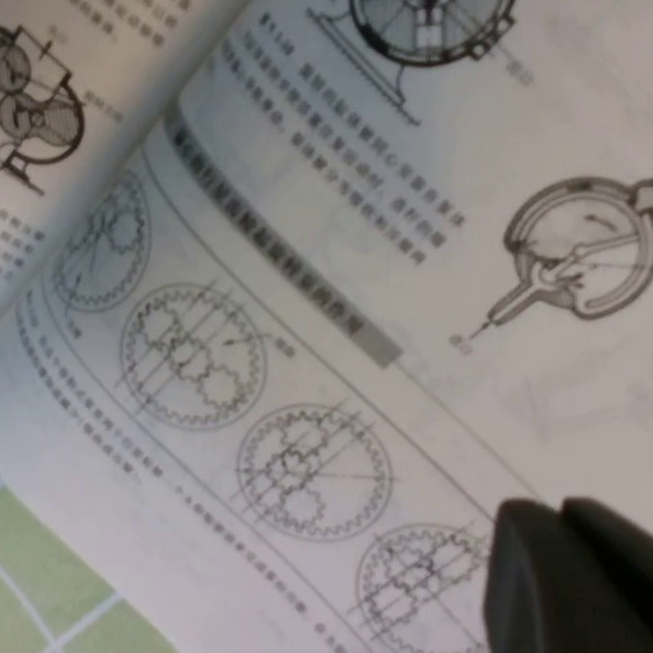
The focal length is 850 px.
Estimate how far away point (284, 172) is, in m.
0.180
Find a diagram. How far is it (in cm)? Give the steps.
Pixel: (312, 463)
Endpoints: (238, 473), (390, 473)
Apparent size = 390 - 238 = 152 px
Physical size: about 3.6 cm
Distance from the camera = focal length * physical size / apparent size = 850 * 3.6 / 152 = 20.1 cm
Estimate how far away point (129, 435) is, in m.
0.209
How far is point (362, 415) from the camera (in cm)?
19.0
